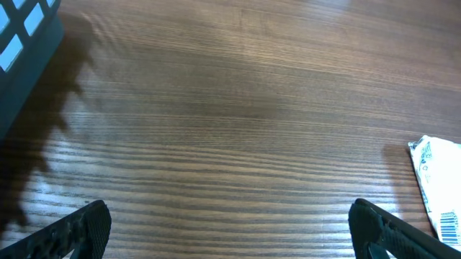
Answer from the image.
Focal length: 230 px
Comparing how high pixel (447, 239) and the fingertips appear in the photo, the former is lower.
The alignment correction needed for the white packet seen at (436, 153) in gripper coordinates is 21 cm right and 6 cm down.
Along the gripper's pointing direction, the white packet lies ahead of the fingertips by 14 cm.
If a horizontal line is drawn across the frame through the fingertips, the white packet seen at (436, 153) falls above it.
